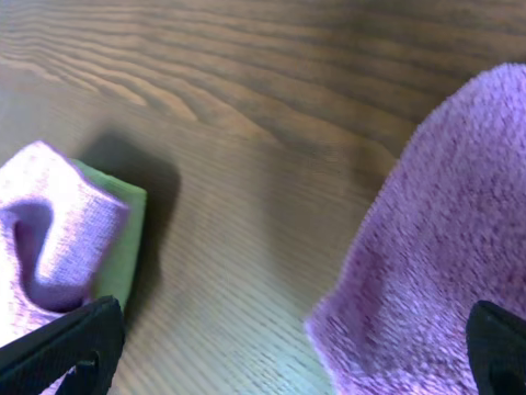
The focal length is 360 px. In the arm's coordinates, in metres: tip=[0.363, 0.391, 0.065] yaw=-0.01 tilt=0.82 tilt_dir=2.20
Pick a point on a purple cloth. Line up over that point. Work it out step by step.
Purple cloth: at (25, 247)
Spot straight below the gripper: (346, 313)
Offset right in the image ≈ -0.197 m
Offset up in the image ≈ 0.026 m
Image right, in the arm's axes = (cos(yaw), sin(yaw)) = (cos(-0.01), sin(-0.01)) = (1.000, -0.010)
Image up, in the arm's axes = (-sin(yaw), cos(yaw)) = (0.010, 1.000)
Move = offset right · image right + offset up · image up = -0.197 · (1.000, -0.010) + 0.026 · (0.010, 1.000) = (-0.197, 0.028) m
New position = tip + move = (0.363, 0.391) + (-0.197, 0.028) = (0.166, 0.419) m
Distance to move = √((-0.197)² + 0.028²) = 0.199 m
Lined up already (within 0.02 m)? 0.199 ≥ 0.02, so no
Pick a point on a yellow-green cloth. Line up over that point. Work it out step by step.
Yellow-green cloth: at (115, 274)
Spot straight below the gripper: (346, 313)
Offset right in the image ≈ -0.162 m
Offset up in the image ≈ 0.010 m
Image right, in the arm's axes = (cos(yaw), sin(yaw)) = (cos(-0.01), sin(-0.01)) = (1.000, -0.010)
Image up, in the arm's axes = (-sin(yaw), cos(yaw)) = (0.010, 1.000)
Move = offset right · image right + offset up · image up = -0.162 · (1.000, -0.010) + 0.010 · (0.010, 1.000) = (-0.162, 0.012) m
New position = tip + move = (0.363, 0.391) + (-0.162, 0.012) = (0.201, 0.403) m
Distance to move = √((-0.162)² + 0.012²) = 0.162 m
Lined up already (within 0.02 m)? 0.162 ≥ 0.02, so no
